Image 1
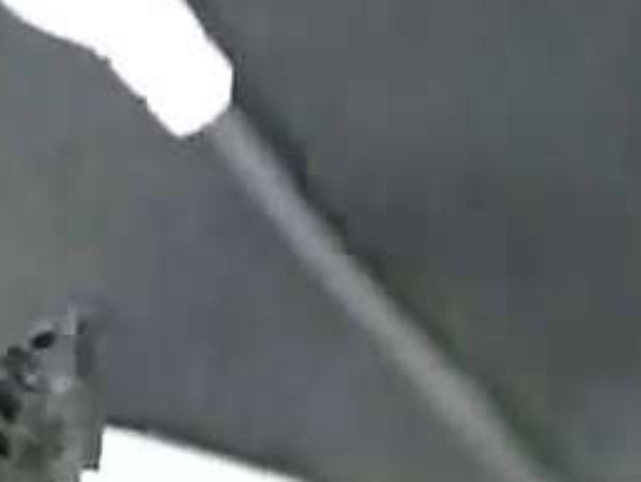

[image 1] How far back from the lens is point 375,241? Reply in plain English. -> Point 375,241 has a depth from the camera of 16.3 centimeters.
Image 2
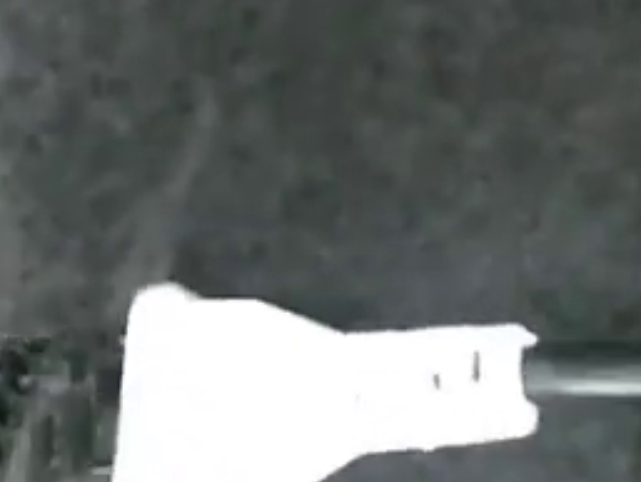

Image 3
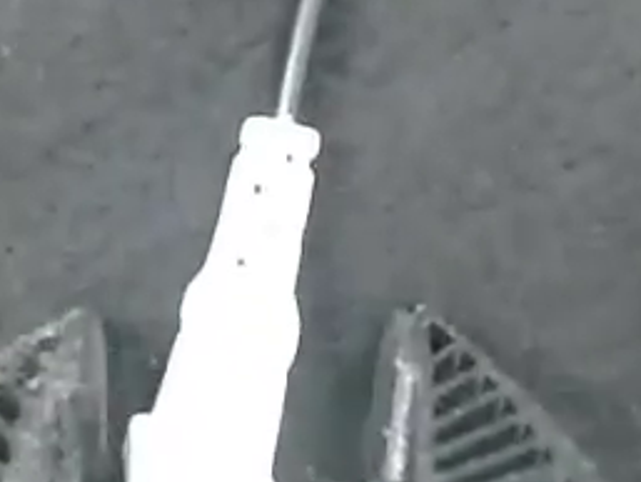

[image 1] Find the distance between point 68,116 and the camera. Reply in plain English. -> Point 68,116 appears at a camera distance of 15.4 centimeters.
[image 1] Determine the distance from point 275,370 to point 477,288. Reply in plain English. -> The Euclidean distance from point 275,370 to point 477,288 measures 3.5 centimeters.
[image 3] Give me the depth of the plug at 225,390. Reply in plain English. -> From the look of it, the plug at 225,390 is 12.0 centimeters from the camera.
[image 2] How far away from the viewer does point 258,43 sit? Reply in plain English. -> From where the picture was taken, point 258,43 is about 10.0 centimeters away.
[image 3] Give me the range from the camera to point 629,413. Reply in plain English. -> Looking through the camera, point 629,413 is about 13.6 centimeters away.
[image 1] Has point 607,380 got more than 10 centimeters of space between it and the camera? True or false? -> True
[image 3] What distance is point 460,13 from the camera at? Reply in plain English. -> The range from the camera to point 460,13 is 12.8 centimeters.
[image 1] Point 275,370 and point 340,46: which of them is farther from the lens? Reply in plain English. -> Of point 275,370 and point 340,46, the camera is farther from point 275,370.
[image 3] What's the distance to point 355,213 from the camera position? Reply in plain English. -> Point 355,213 sits 13.0 centimeters from the camera.
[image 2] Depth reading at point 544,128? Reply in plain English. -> The z-distance from the camera to point 544,128 is 10.8 centimeters.
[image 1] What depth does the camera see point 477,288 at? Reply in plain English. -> Measured from the camera, point 477,288 is 16.6 centimeters away.
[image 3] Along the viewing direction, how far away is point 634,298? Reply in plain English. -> The distance between the camera and point 634,298 comes out to 13.4 centimeters.
